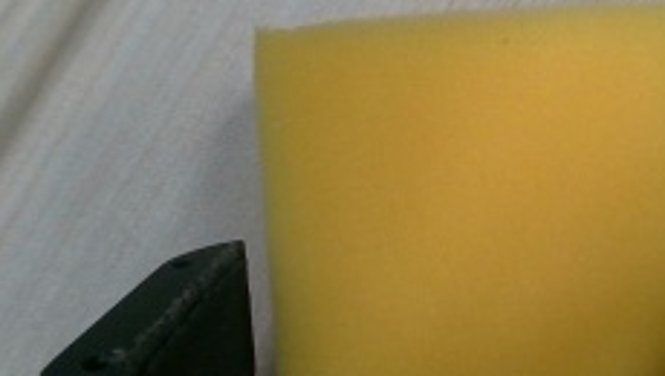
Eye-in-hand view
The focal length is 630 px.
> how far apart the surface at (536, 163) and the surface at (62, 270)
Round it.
9 cm.
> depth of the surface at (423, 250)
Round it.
9 cm.
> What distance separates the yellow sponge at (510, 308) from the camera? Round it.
9 cm.
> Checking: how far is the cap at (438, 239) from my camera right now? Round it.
No cap in this image.
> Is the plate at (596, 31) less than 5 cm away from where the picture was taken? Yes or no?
Not found.
